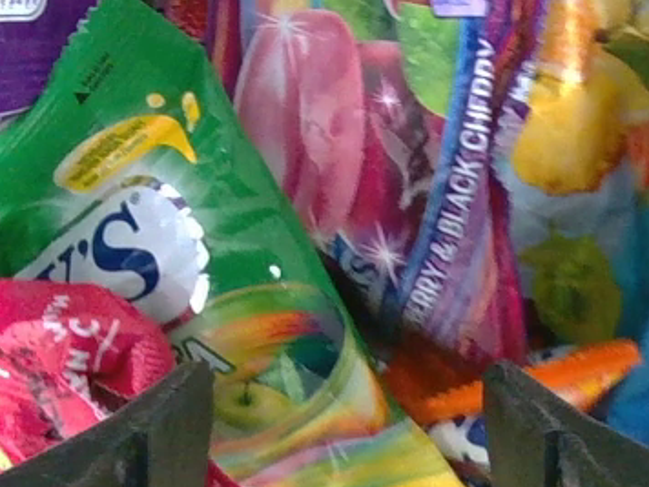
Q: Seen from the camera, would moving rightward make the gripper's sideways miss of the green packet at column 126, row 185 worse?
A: yes
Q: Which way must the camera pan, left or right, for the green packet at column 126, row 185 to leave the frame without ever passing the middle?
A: right
